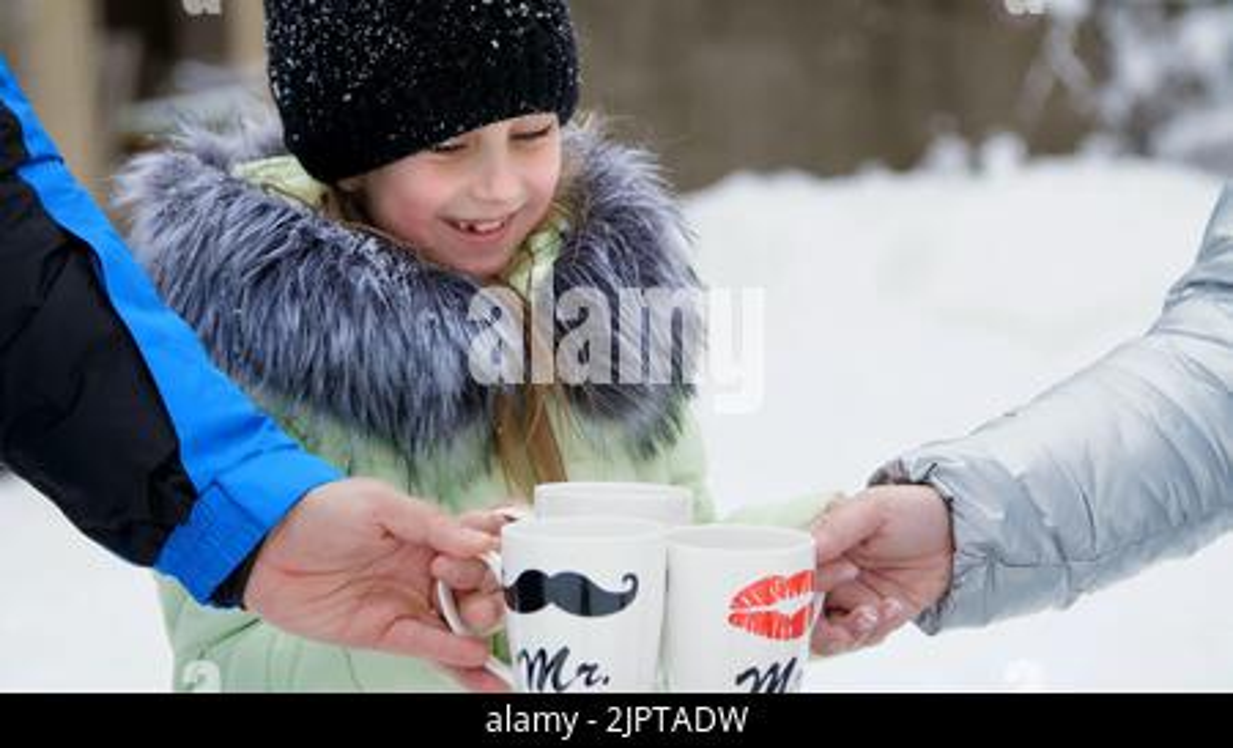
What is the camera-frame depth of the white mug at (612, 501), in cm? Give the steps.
Edge pixels: (534, 496), (695, 506)
Real size parallel to the image plane ~ 8.8 cm
Apparent size = sqrt((695 - 534)**2 + (506 - 496)**2) = 161 px
Focal length ~ 4210 px
Distance = focal length * real size / apparent size = 4210 * 8.8 / 161 = 230.1 cm
